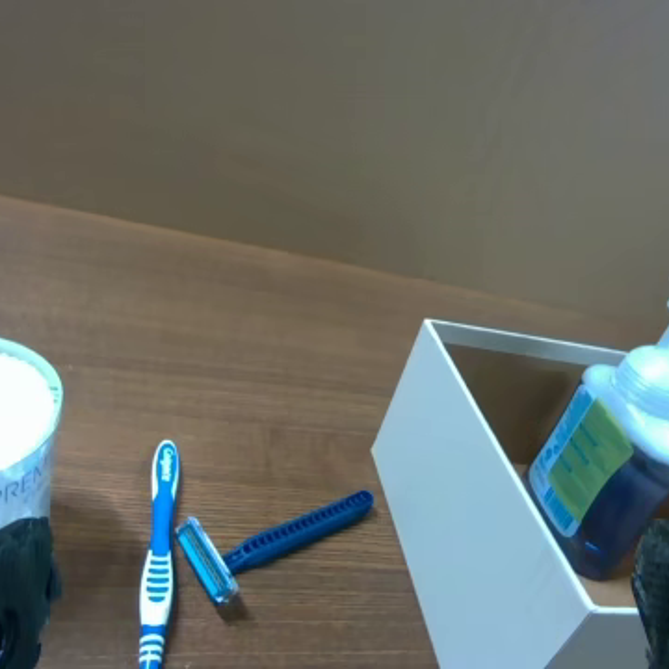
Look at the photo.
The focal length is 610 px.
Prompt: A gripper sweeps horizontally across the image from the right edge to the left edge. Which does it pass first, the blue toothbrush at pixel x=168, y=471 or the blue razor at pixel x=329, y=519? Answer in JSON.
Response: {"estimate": "the blue razor"}

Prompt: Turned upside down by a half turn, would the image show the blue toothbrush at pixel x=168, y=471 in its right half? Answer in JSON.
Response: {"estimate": "yes"}

